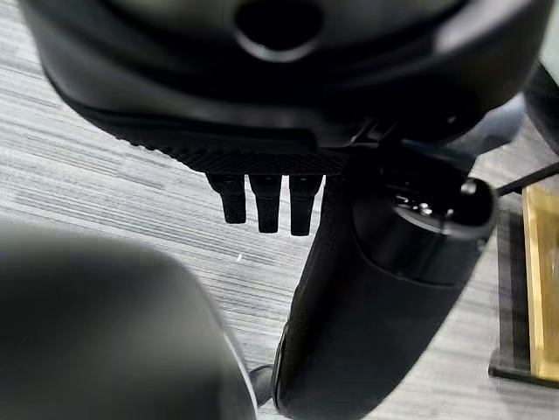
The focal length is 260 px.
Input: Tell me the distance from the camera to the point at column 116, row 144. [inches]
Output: 21.9
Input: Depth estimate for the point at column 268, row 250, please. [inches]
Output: 23.5
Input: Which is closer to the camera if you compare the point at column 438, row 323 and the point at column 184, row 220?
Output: point at column 438, row 323
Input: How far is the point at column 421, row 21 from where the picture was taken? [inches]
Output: 1.4
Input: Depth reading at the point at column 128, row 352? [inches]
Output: 5.1
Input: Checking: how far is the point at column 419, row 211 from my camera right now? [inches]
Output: 1.8
